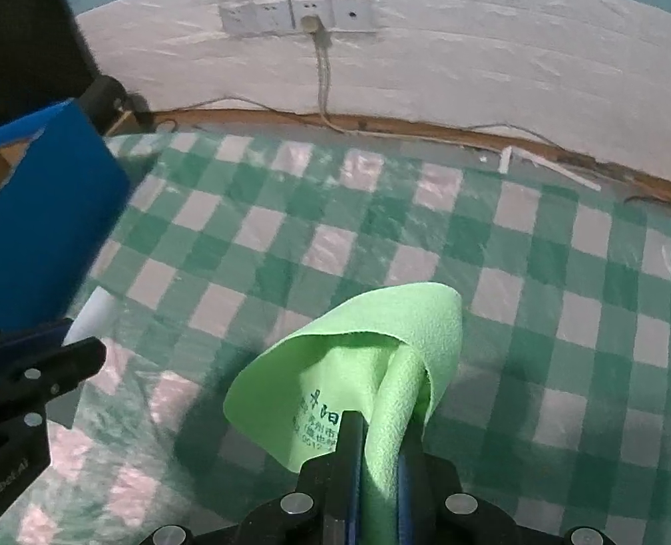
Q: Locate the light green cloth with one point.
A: (366, 349)
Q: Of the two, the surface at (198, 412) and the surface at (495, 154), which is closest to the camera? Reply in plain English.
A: When the surface at (198, 412) and the surface at (495, 154) are compared by distance to the camera, the closer is the surface at (198, 412).
